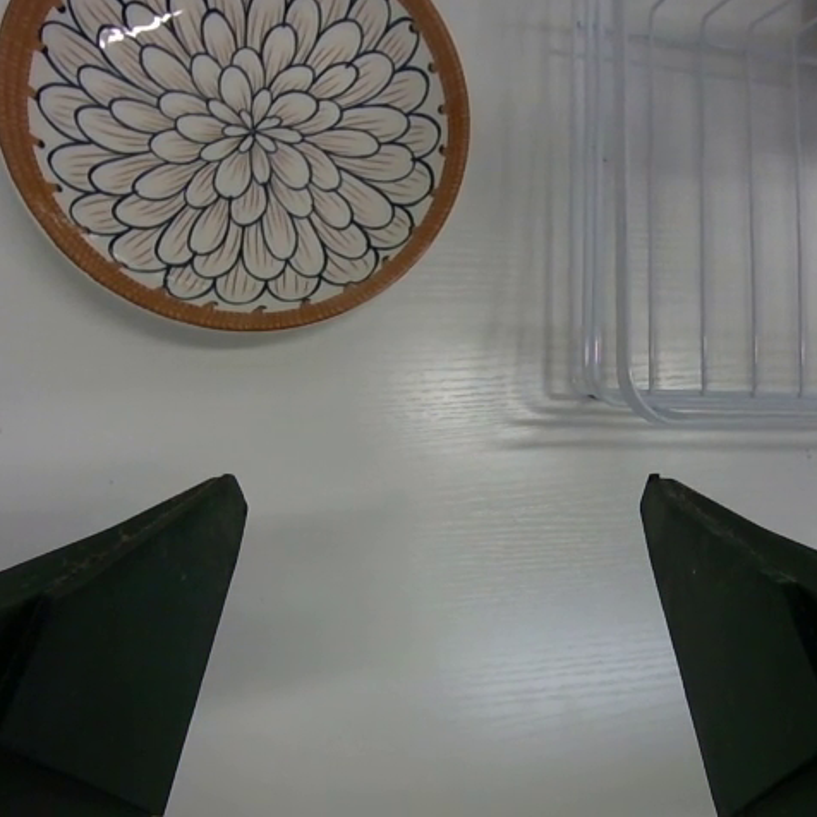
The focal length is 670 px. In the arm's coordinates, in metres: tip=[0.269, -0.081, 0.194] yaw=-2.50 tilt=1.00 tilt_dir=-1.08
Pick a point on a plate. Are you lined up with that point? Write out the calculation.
Plate: at (244, 160)
Going straight down, the gripper lands at: (370, 486)
Offset right in the image ~ -0.063 m
Offset up in the image ~ 0.156 m
Image right, in the arm's axes = (cos(yaw), sin(yaw)) = (cos(-2.50), sin(-2.50)) = (-0.801, -0.598)
Image up, in the arm's axes = (-sin(yaw), cos(yaw)) = (0.598, -0.801)
Move = offset right * image right + offset up * image up = -0.063 * (-0.801, -0.598) + 0.156 * (0.598, -0.801) = (0.144, -0.087) m
Target = tip + move = (0.269, -0.081) + (0.144, -0.087) = (0.413, -0.168) m
Length of the move = sqrt(0.144**2 + (-0.087)**2) = 0.168 m
Lined up (within 0.02 m)? 0.168 >= 0.02, so no
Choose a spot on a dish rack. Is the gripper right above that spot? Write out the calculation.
Dish rack: at (790, 223)
Going straight down, the gripper lands at: (370, 486)
Offset right in the image ~ 0.243 m
Offset up in the image ~ 0.151 m
Image right, in the arm's axes = (cos(yaw), sin(yaw)) = (cos(-2.50), sin(-2.50)) = (-0.801, -0.598)
Image up, in the arm's axes = (-sin(yaw), cos(yaw)) = (0.598, -0.801)
Move = offset right * image right + offset up * image up = 0.243 * (-0.801, -0.598) + 0.151 * (0.598, -0.801) = (-0.104, -0.266) m
Target = tip + move = (0.269, -0.081) + (-0.104, -0.266) = (0.165, -0.347) m
Length of the move = sqrt((-0.104)**2 + (-0.266)**2) = 0.286 m
Lined up (within 0.02 m)? 0.286 >= 0.02, so no
